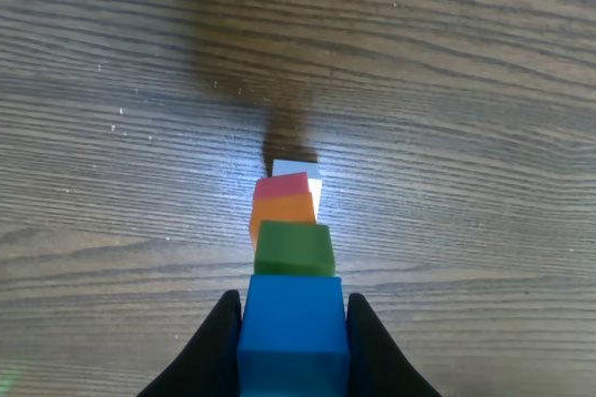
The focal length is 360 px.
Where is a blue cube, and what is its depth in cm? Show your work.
Position in the image: (293, 345)
Edges: (240, 337), (346, 337)
Size in the image = 346 − 240 = 106 px
Real size ≈ 2.4 cm
Depth = focal length × real size / size in the image = 360 × 2.4 / 106 = 8.2 cm
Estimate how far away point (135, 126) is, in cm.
19.9
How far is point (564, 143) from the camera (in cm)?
20.6
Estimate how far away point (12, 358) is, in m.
0.271
